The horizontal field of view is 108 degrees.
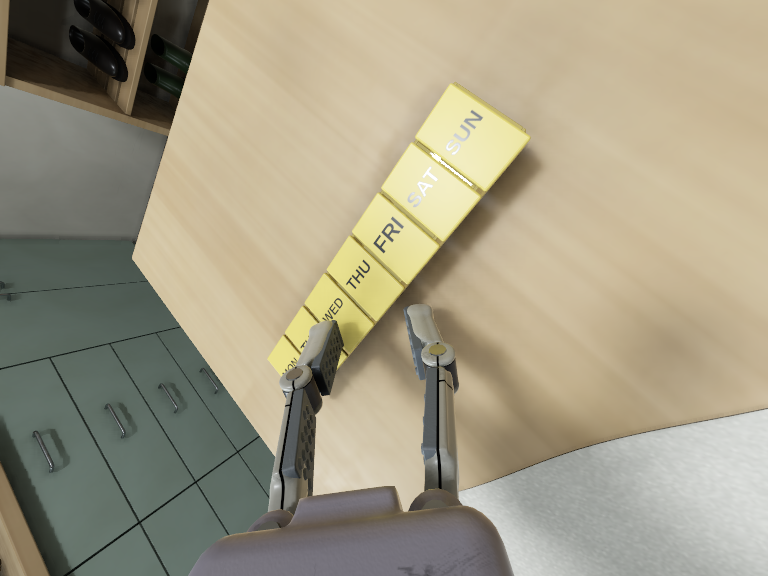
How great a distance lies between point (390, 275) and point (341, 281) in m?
0.029

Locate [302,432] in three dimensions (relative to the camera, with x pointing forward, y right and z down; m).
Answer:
(0.082, -0.024, 0.042)

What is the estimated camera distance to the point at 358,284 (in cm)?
14.4

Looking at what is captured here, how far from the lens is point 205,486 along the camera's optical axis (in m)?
1.110

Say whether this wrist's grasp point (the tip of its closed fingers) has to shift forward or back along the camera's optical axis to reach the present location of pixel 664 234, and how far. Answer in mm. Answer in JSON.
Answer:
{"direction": "back", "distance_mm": 19}

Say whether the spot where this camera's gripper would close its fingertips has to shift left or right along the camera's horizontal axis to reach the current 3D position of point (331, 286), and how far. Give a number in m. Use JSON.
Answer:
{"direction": "left", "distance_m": 0.023}

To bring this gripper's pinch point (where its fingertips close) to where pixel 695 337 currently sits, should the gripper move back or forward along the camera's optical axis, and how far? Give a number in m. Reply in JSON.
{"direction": "back", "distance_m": 0.019}

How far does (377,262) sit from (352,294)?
0.022 metres

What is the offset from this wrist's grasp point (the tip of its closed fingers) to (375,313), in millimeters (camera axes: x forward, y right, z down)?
(15, 1, -12)

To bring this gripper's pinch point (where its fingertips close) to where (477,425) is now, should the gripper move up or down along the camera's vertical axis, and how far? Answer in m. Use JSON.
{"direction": "down", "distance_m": 0.048}

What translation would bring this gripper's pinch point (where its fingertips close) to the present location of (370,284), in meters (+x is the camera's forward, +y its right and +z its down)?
(0.014, -0.001, -0.027)

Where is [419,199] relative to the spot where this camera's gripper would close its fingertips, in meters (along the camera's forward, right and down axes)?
(-0.003, 0.021, -0.064)

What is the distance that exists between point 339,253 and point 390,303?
0.038 m

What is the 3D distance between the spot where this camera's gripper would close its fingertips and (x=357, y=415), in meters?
0.083

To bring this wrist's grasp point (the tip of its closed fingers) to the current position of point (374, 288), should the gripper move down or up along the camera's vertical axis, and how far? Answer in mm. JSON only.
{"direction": "up", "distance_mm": 25}

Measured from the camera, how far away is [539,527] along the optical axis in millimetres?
142

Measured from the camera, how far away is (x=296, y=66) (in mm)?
171

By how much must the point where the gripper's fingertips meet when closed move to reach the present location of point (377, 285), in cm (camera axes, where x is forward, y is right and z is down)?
(1.3, 0.2, -2.6)

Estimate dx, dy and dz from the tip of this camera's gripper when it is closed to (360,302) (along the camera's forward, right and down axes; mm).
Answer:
(18, -7, -18)

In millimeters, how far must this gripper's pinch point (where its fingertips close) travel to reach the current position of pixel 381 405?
68
